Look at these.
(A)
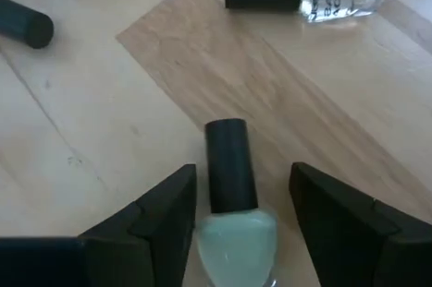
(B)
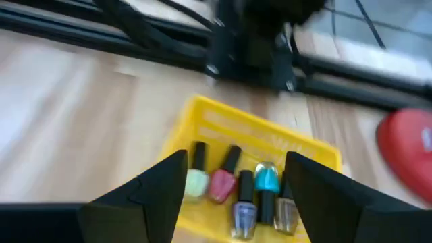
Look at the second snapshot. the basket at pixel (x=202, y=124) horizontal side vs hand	Left.
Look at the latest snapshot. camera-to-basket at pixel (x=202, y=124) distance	230 mm.
